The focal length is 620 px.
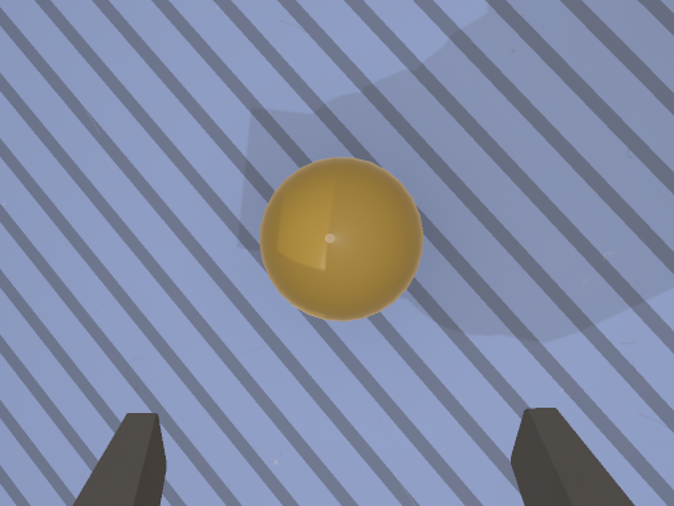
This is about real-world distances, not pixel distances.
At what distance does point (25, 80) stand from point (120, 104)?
0.112 ft

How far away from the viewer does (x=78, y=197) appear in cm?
19.5

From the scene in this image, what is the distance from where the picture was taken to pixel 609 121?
176 mm

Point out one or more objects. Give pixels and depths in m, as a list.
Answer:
- ball (341,239): 0.142 m

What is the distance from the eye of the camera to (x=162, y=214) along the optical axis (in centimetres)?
19.2

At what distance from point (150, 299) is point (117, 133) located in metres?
0.054

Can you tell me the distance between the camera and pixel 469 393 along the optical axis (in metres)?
0.181

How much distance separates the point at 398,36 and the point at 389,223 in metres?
0.068

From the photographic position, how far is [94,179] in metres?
0.195

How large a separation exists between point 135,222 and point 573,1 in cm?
14.4

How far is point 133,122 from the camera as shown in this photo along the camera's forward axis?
0.633 feet

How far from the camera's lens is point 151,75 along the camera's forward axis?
19.2 cm

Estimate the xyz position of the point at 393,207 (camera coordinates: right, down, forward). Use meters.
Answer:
(0.013, -0.011, 0.148)

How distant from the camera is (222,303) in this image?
19.0cm

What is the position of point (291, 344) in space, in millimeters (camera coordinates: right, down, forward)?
(-14, 28, 188)
